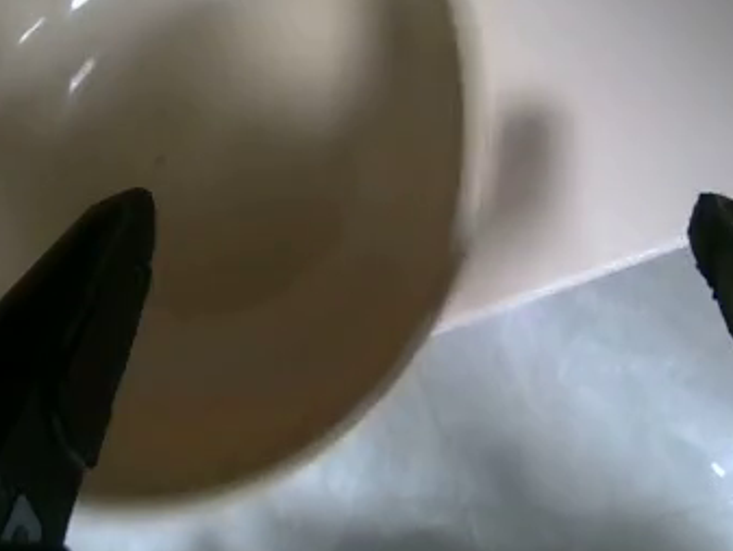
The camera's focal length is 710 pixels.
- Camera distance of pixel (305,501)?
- 63.6 cm
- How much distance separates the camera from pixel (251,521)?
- 64.9 cm
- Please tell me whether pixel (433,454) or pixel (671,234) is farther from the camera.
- pixel (433,454)
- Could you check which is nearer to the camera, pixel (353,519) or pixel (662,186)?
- pixel (662,186)
